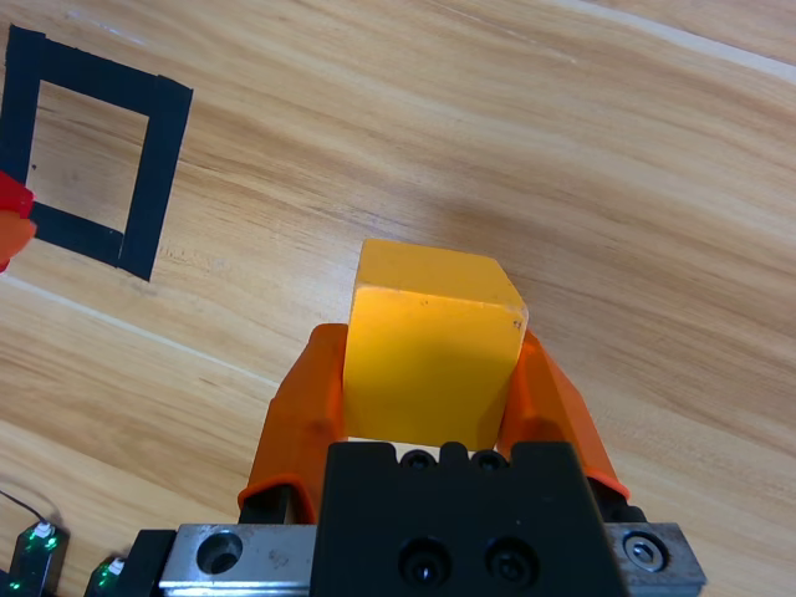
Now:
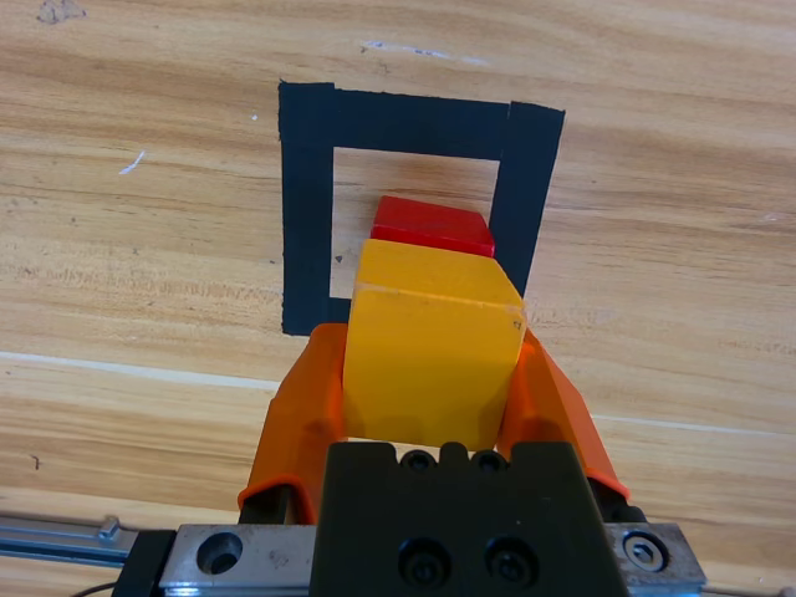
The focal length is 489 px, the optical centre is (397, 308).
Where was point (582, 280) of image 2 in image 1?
[203, 227]
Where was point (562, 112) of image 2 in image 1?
[191, 90]
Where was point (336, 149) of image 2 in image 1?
[42, 82]
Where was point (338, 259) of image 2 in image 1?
[34, 167]
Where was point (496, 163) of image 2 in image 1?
[147, 118]
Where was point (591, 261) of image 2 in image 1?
[209, 212]
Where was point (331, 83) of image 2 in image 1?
[43, 34]
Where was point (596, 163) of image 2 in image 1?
[213, 133]
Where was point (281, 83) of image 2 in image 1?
[11, 26]
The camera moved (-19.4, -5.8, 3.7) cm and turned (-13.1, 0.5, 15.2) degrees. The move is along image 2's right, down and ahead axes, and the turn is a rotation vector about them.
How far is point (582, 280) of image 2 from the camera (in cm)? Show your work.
Same point in image 1: (203, 227)
Lens distortion: small
Corrected for the turn = (203, 227) rotated by (13.1, -0.5, -15.2) degrees = (157, 166)
Parallax in x = 157 − 582 = -425 px
Pixels from centre = 157 − 397 = -240 px
Depth = (focal length × move right − pixels from centre × move ahead) ÷ parallax = (489 × (-19.4) − (-240) × 3.7) ÷ (-425) = (-9486.6 − (-888)) ÷ (-425) = -8598.6 ÷ (-425) = 20.2 cm
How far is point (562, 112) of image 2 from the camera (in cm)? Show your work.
Same point in image 1: (191, 90)
Lens distortion: small
Corrected for the turn = (191, 90) rotated by (13.1, -0.5, -15.2) degrees = (86, 13)
Parallax in x = 86 − 562 = -476 px
Pixels from centre = 86 − 397 = -311 px
Depth = (focal length × move right − pixels from centre × move ahead) ÷ parallax = (489 × (-19.4) − (-311) × 3.7) ÷ (-476) = (-9486.6 − (-1150.7)) ÷ (-476) = -8335.9 ÷ (-476) = 17.5 cm
